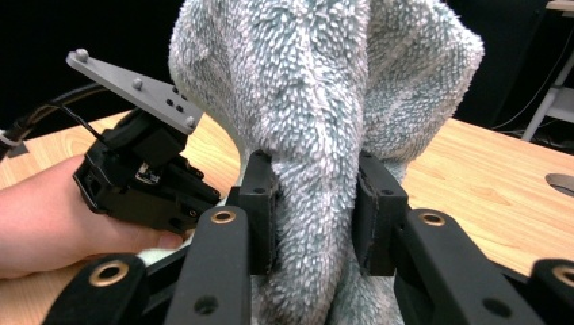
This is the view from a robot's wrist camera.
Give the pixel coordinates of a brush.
I don't see a brush.
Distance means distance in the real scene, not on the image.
Between the spot at pixel (525, 236) and the spot at pixel (349, 156), what's the distance?
29.1 cm.
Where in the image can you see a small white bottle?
I can't answer that: there isn't a small white bottle in the photo.
Based on this photo, what's the distance between the fluffy pale blue-green terry cloth at (318, 102) and the spot at pixel (333, 125)?
0.7 cm.
Depth ordering question: the spot at pixel (37, 211) in front of the spot at pixel (497, 102) relative to the camera? Reply YES or NO.
YES.
